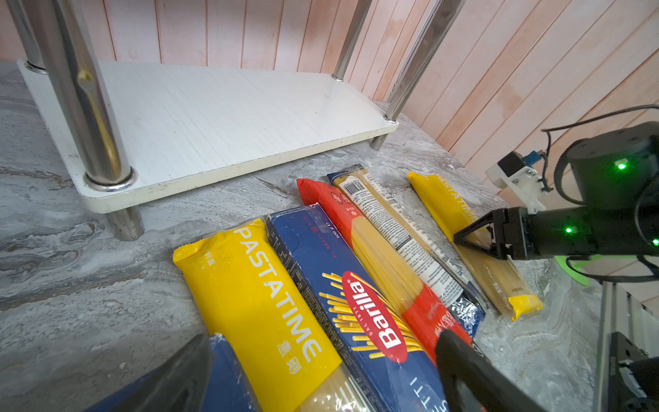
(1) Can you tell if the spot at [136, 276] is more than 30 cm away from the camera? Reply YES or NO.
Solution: NO
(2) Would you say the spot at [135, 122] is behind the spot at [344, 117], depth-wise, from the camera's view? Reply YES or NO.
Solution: NO
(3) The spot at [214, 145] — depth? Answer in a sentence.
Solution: The depth is 24.0 cm.
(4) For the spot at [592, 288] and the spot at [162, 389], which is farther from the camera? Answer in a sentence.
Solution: The spot at [592, 288] is further.
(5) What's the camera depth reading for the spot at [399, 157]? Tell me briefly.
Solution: Roughly 54.4 cm.
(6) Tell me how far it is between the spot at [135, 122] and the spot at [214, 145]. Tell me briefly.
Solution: About 7.0 cm.
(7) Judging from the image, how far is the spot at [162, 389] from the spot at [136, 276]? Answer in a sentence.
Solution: It comes to 17.5 cm.
